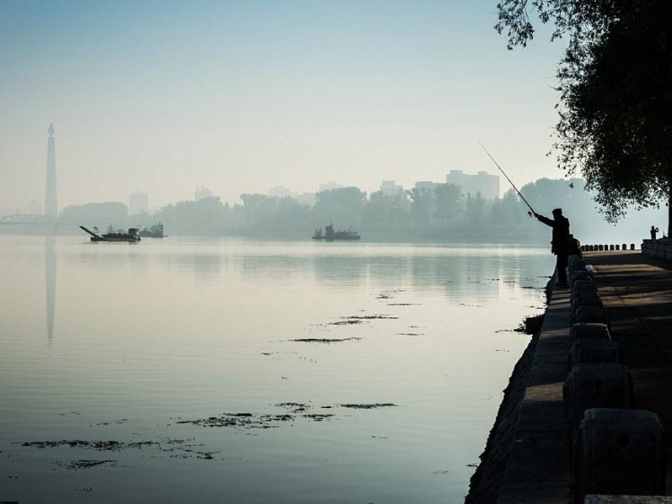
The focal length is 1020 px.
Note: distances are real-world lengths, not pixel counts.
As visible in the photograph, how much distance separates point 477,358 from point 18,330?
17.6m

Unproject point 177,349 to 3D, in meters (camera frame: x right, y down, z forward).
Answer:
(-4.94, 3.03, 31.60)

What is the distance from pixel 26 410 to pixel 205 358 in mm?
9458

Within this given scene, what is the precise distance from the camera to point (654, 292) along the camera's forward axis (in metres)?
31.3

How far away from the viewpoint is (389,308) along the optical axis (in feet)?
160

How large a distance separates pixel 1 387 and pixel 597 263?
43088mm

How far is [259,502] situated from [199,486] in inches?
48.3

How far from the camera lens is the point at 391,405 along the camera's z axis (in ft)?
69.7

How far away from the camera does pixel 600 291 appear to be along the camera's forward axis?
107 ft

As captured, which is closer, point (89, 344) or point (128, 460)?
point (128, 460)

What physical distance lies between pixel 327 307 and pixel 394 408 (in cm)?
2890

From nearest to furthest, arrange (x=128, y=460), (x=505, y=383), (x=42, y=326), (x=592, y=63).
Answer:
1. (x=128, y=460)
2. (x=505, y=383)
3. (x=592, y=63)
4. (x=42, y=326)

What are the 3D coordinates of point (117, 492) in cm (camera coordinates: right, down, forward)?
(-298, 329, 1390)

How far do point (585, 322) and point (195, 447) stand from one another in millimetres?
6675

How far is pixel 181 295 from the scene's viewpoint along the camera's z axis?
187 ft

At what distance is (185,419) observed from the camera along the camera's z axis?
1956cm

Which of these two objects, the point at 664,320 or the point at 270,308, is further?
the point at 270,308

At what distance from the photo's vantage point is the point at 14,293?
5853 centimetres

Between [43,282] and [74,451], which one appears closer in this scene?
[74,451]

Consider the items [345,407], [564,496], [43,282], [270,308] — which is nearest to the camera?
[564,496]

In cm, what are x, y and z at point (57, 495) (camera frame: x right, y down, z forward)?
(-376, 330, 1376)

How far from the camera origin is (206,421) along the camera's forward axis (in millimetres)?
19328

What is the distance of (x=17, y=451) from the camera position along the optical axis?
53.9 ft
